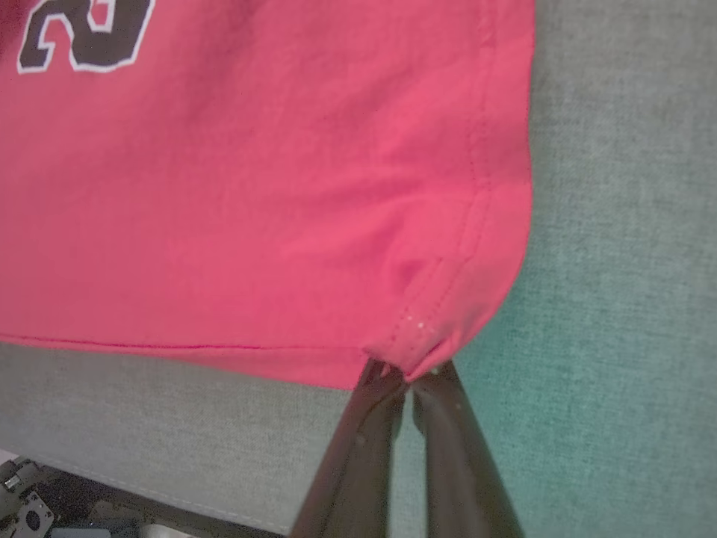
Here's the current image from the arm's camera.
- the spot at pixel [160, 417] z distance from camera: 17.1 cm
- the spot at pixel [698, 119]/the spot at pixel [241, 419] closer to camera: the spot at pixel [698, 119]
- the spot at pixel [189, 303]-to-spot at pixel [25, 501] depth gap: 6.9 cm
- the spot at pixel [695, 296] distance from viewpoint: 10.2 cm
- the spot at pixel [160, 417] distance from the spot at pixel [690, 153]: 22.9 cm
- the spot at pixel [690, 153] z distance from camera: 10.4 cm
- Euclidean distance the spot at pixel [698, 119] to the spot at pixel [241, 419]: 19.8 cm
